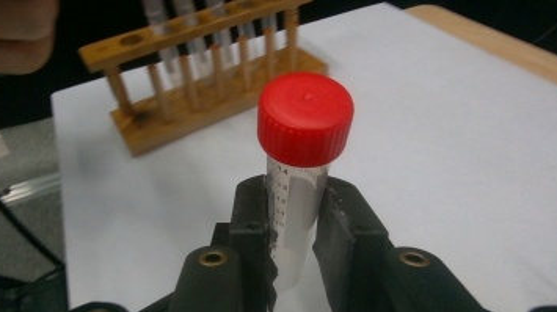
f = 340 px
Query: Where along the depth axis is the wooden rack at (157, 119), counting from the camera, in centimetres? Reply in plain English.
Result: The range from the camera to the wooden rack at (157, 119) is 34.3cm.
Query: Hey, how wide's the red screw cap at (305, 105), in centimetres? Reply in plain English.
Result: To fit around the red screw cap at (305, 105), the fingers should spread 1.6cm.
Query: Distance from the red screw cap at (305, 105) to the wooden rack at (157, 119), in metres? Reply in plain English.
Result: A straight line from the wooden rack at (157, 119) to the red screw cap at (305, 105) would be 0.309m long.
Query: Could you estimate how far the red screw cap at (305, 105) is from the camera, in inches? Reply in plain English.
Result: The camera is separated from the red screw cap at (305, 105) by 2.4in.
